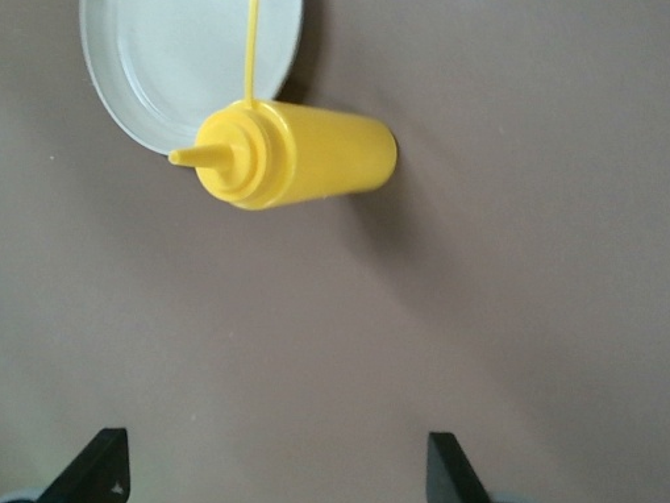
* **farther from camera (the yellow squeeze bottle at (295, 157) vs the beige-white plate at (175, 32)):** the beige-white plate
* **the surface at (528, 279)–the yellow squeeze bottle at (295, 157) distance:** 7 inches
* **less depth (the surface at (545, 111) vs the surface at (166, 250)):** the surface at (545, 111)
